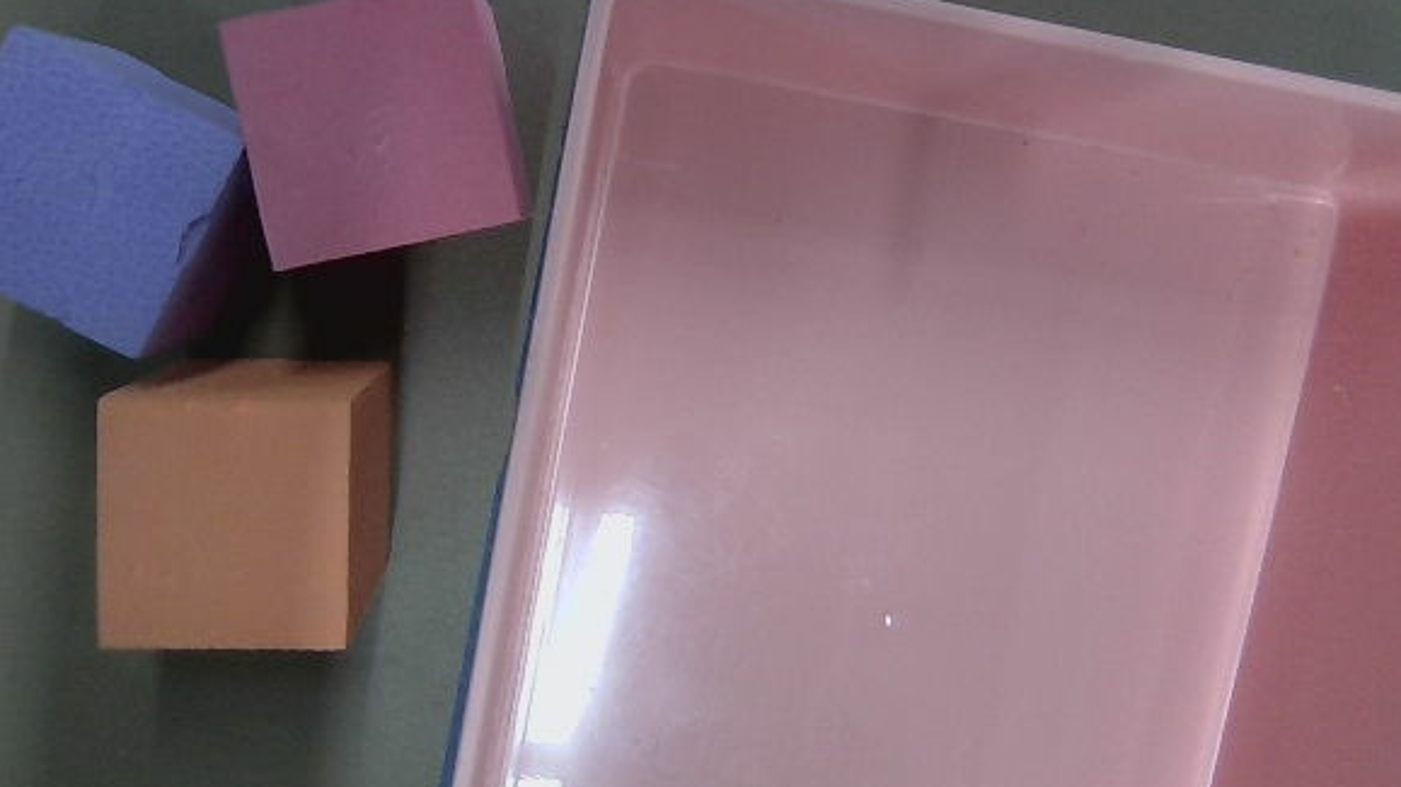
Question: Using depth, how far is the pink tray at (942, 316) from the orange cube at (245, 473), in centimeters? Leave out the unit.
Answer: 19.5

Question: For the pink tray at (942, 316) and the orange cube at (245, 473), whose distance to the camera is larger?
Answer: pink tray

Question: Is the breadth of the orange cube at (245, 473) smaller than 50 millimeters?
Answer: no

